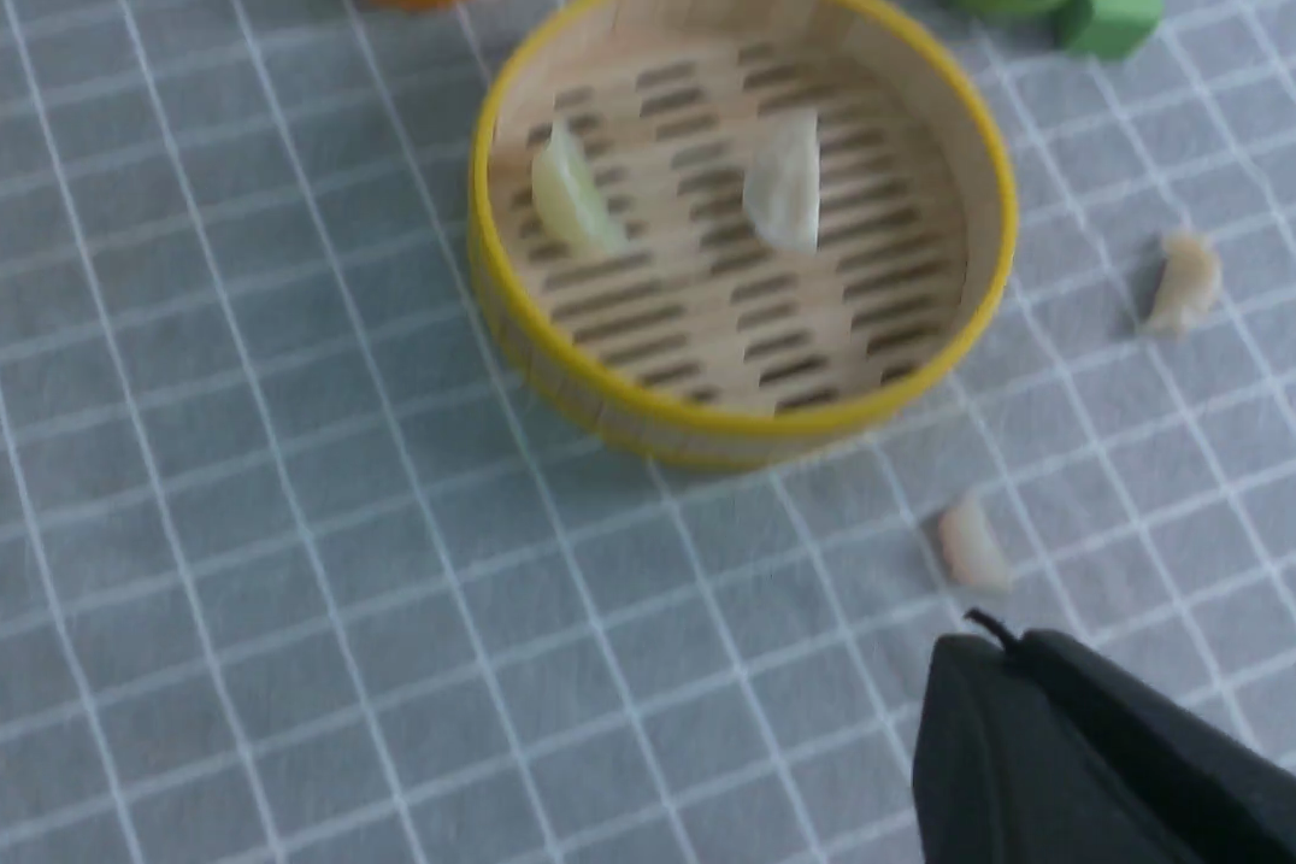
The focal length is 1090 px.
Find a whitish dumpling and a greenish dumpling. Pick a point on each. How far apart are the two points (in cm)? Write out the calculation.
Whitish dumpling: at (783, 182), depth ≈ 45.3 cm
Greenish dumpling: at (572, 201), depth ≈ 44.2 cm
Gap in the image plane ≈ 8.8 cm
Depth gap = 45.3 − 44.2 = 1.1 cm
Straight-line distance = √(gap in the image plane² + depth gap²) = √(8.8² + 1.1²) = 8.9 cm
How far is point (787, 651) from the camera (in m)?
0.46
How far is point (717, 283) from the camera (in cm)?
46.6
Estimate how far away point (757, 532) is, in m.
0.47
